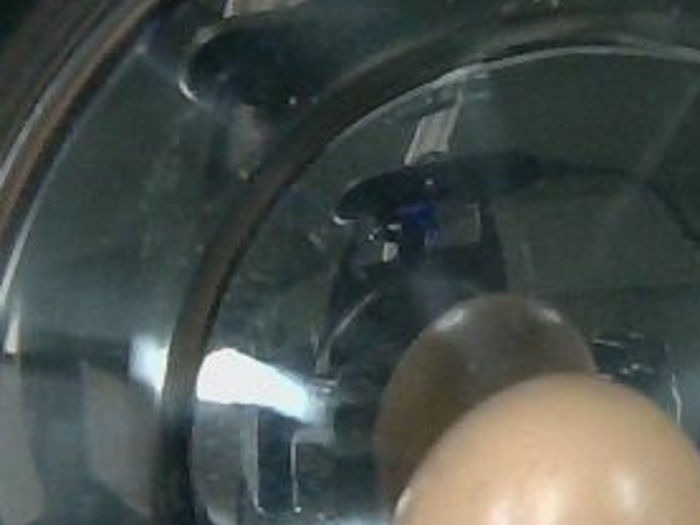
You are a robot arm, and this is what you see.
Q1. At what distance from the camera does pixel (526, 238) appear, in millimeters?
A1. It's roughly 178 mm from the lens.

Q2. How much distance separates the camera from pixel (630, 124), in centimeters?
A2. Depth: 18 cm.

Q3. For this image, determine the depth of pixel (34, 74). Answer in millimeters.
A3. It's 154 mm away.

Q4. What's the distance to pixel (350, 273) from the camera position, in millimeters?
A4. That's 175 mm.

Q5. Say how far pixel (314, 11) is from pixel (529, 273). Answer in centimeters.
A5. Around 5 cm, point to point.

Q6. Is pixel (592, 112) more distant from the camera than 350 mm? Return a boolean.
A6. False

